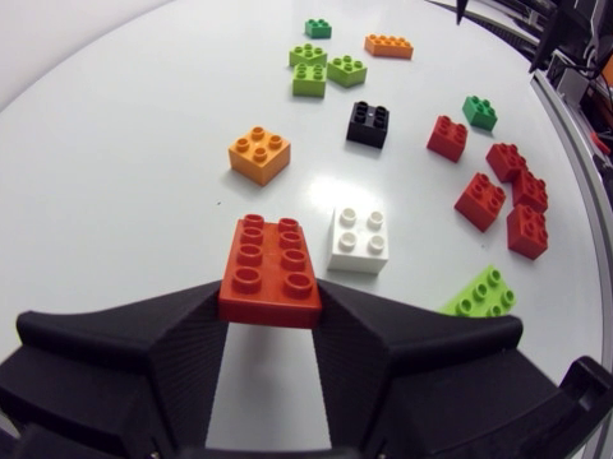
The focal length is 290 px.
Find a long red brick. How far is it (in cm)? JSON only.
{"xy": [271, 265], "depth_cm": 10.6}
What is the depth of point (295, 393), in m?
0.12
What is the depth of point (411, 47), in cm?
31.9
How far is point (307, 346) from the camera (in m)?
0.14
